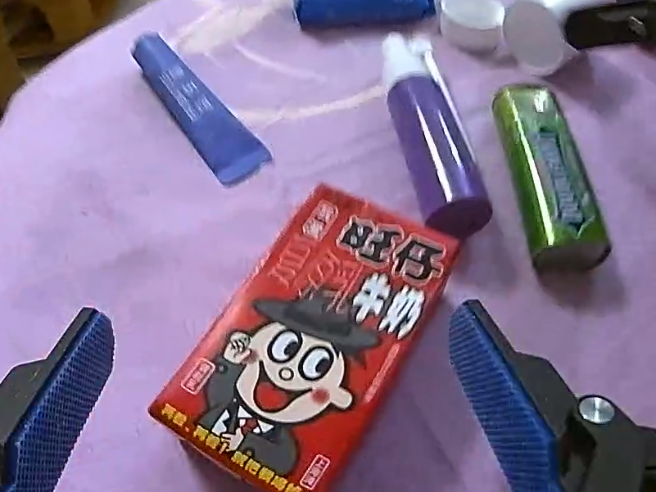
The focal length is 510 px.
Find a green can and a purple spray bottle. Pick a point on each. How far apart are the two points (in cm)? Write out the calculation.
Green can: pixel (550, 178), depth ~ 16.1 cm
Purple spray bottle: pixel (432, 150), depth ~ 17.2 cm
Difference in the image plane ~ 4.3 cm
Depth difference = 17.2 - 16.1 = 1.1 cm
Total distance = sqrt(difference in the image plane**2 + depth difference**2) = sqrt(4.3**2 + 1.1**2) = 4.4 cm
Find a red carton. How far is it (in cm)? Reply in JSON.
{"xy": [309, 354], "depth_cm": 11.8}
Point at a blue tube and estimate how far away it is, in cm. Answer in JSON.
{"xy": [202, 109], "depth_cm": 22.2}
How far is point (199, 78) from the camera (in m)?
0.23
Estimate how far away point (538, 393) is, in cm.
7.6
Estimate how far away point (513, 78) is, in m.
0.23
